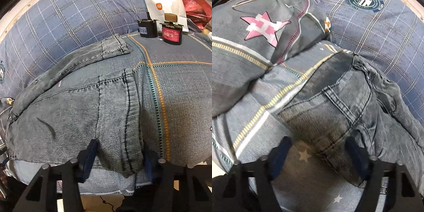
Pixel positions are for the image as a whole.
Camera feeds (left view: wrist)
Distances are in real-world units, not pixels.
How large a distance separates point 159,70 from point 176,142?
0.130 metres

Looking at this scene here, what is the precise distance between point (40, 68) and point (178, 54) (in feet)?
1.970

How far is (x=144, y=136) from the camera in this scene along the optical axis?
0.425 feet

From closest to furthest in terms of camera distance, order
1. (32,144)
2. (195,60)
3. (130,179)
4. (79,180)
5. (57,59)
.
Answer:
(79,180) < (130,179) < (195,60) < (32,144) < (57,59)

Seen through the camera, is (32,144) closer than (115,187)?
No

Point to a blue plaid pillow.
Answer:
(49,36)

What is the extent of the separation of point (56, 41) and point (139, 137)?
516 mm

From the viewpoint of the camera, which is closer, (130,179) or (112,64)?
(130,179)

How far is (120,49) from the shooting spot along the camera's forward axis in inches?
8.26

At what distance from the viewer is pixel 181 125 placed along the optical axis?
11.5 cm

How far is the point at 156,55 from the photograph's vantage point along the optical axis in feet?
0.605

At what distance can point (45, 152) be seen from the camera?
0.170m

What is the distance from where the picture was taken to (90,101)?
0.175m

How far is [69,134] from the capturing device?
0.537 feet

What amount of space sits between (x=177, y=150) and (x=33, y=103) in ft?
1.187

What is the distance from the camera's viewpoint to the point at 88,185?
0.130 meters

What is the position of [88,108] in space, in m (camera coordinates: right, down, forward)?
(-0.030, 0.004, 0.170)

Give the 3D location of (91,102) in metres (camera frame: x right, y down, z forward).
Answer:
(-0.025, -0.006, 0.173)

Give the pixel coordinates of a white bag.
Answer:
(163, 9)
